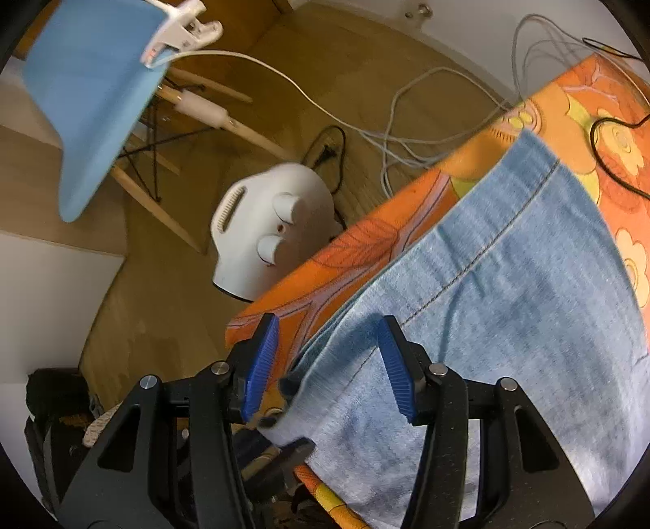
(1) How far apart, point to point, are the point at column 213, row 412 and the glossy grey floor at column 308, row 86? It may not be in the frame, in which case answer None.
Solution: None
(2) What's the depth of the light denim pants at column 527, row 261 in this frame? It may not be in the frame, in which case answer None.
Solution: about 3.8 inches
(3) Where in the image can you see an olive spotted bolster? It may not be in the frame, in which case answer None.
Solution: None
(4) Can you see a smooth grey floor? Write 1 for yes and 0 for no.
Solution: 0
